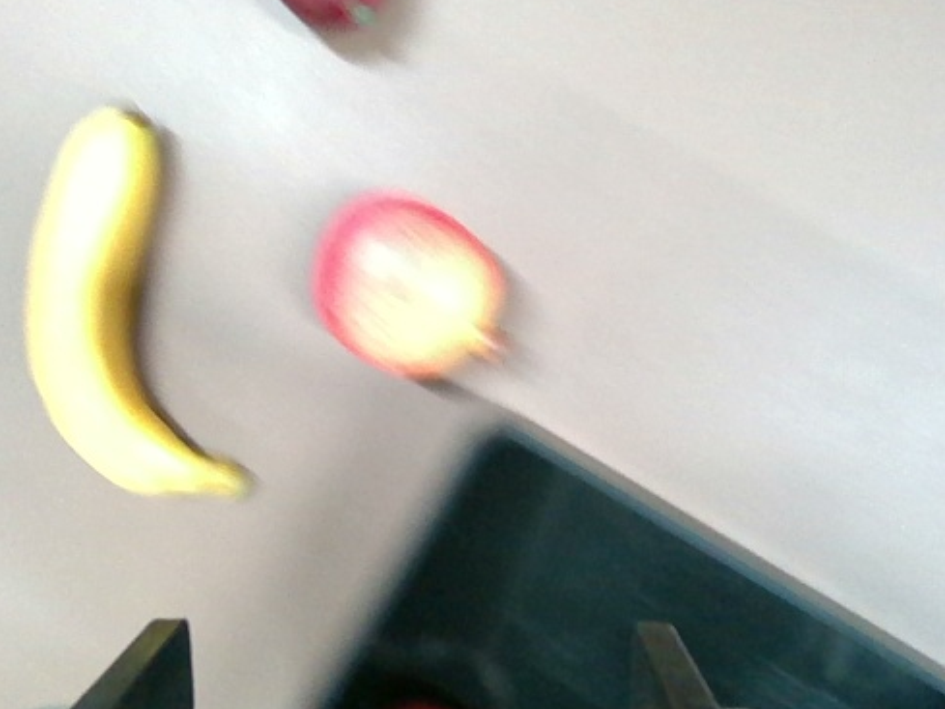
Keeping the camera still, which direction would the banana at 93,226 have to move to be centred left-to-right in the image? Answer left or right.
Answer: right
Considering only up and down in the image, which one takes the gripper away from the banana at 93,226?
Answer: down
